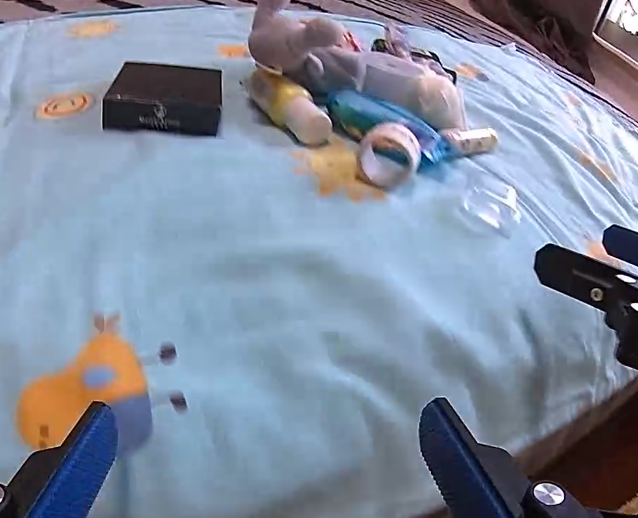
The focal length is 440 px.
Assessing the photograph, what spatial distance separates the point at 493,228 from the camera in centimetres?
23.7

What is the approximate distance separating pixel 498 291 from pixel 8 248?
0.225m

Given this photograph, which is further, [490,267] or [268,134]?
[268,134]

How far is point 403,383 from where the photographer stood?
16.0 centimetres

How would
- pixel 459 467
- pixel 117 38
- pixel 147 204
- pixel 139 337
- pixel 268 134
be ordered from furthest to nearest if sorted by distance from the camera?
pixel 117 38 → pixel 268 134 → pixel 147 204 → pixel 139 337 → pixel 459 467

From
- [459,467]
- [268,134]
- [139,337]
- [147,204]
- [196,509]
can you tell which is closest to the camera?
[459,467]

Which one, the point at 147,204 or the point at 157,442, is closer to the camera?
the point at 157,442

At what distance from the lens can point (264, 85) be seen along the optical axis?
282 mm

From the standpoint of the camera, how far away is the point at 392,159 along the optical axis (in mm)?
240

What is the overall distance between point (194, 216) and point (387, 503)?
0.483ft

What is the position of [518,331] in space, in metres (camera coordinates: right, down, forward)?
(0.095, 0.033, 0.191)

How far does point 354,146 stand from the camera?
27.3 centimetres

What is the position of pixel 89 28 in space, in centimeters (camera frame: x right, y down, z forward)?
(-24.3, -26.1, 38.7)

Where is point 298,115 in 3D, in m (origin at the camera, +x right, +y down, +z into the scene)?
(-0.011, -0.089, 0.261)

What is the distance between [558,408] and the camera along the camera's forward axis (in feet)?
0.656

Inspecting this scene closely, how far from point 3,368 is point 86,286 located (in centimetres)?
4.6

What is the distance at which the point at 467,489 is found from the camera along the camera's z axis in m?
0.079

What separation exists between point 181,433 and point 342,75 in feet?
0.841

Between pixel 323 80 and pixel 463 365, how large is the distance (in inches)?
8.48

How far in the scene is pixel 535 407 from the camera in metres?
0.190

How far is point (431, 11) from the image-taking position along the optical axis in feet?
3.038

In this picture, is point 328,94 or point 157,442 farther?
point 328,94

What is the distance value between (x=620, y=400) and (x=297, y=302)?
267mm
